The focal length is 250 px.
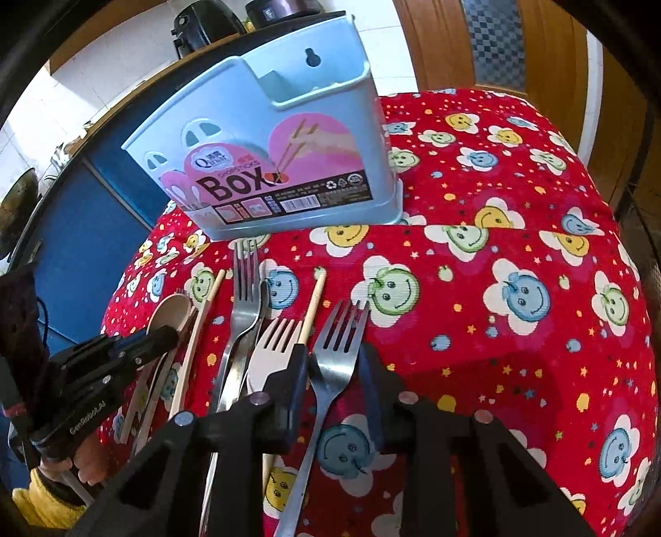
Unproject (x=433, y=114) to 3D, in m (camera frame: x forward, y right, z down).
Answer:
(0.227, 0.119, -0.200)

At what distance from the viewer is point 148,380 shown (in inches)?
6.67

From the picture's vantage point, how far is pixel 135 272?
271mm

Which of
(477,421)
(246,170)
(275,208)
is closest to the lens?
(477,421)

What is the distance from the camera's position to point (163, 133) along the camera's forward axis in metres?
0.11

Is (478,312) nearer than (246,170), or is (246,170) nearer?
(478,312)

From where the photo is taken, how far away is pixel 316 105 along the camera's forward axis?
100 mm

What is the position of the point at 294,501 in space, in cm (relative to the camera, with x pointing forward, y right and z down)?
(9.4, -1.9, 11.0)

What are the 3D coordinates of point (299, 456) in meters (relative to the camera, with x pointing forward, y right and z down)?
(0.108, -0.016, 0.087)

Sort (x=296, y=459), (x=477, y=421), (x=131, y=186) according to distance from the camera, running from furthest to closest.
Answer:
1. (x=131, y=186)
2. (x=296, y=459)
3. (x=477, y=421)

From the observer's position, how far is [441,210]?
16.1 cm

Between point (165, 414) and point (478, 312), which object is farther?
point (165, 414)

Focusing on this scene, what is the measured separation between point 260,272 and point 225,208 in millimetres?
59

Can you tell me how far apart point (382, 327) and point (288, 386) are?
6.0cm

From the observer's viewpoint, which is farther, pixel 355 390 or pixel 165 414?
pixel 165 414

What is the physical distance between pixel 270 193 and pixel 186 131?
73mm

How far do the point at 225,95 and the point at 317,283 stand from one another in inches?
4.75

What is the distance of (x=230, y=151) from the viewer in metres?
0.12

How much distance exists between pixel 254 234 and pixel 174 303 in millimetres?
87

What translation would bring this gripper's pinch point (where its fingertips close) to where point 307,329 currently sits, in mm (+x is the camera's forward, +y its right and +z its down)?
(11, -14, -13)

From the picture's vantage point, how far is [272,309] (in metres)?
0.16

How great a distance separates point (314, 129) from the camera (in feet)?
0.37

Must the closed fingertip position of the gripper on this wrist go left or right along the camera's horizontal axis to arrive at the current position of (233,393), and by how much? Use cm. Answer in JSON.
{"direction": "left", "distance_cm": 6.1}

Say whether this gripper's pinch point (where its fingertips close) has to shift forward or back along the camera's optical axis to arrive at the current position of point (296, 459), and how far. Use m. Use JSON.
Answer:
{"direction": "back", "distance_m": 0.022}

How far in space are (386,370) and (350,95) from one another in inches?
4.88

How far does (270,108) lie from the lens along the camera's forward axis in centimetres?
10.1

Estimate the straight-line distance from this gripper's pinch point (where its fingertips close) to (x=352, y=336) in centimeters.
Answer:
1.5
